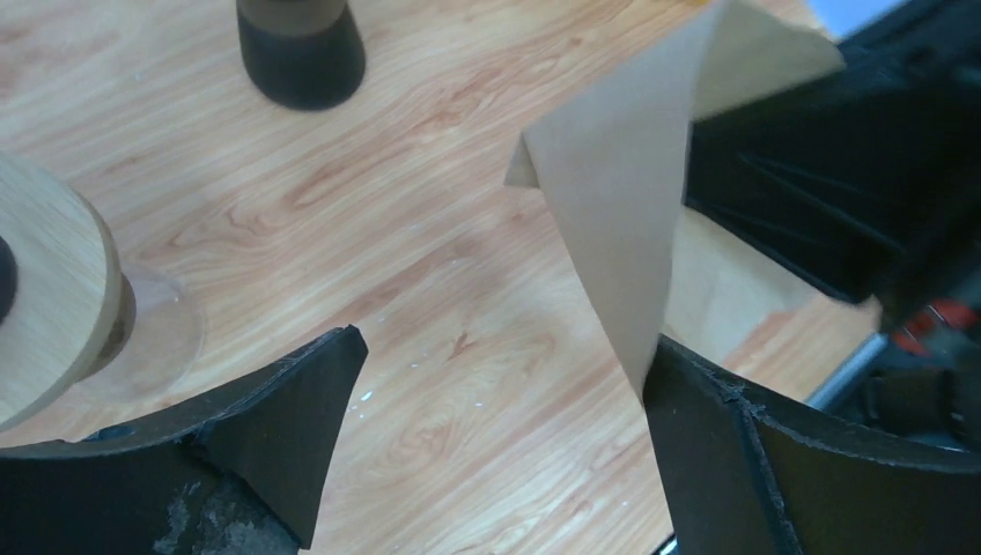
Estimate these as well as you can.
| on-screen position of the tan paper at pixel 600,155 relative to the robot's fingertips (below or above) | above |
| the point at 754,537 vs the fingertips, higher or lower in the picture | lower |
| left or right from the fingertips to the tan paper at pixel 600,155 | right |
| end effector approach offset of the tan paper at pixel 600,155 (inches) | 0.9 |
